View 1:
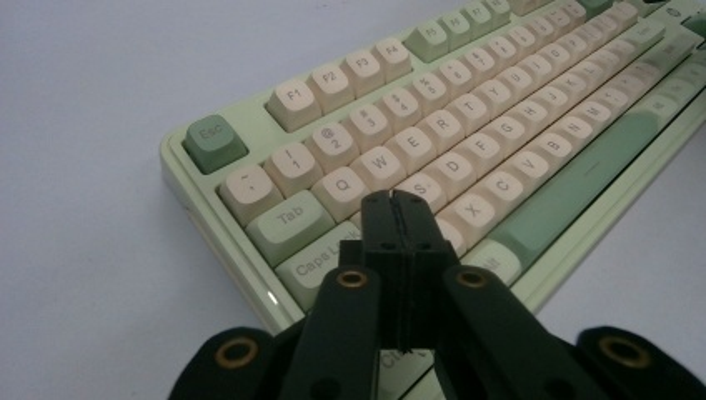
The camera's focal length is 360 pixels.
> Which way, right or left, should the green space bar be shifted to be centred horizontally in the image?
Left
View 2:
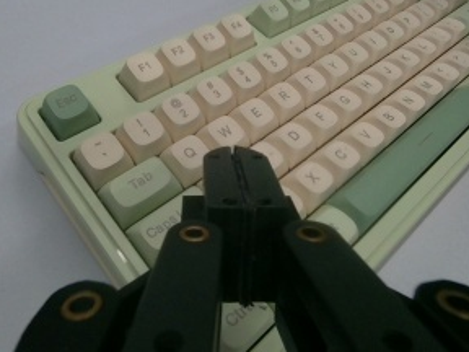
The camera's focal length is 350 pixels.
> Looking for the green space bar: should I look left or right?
Right
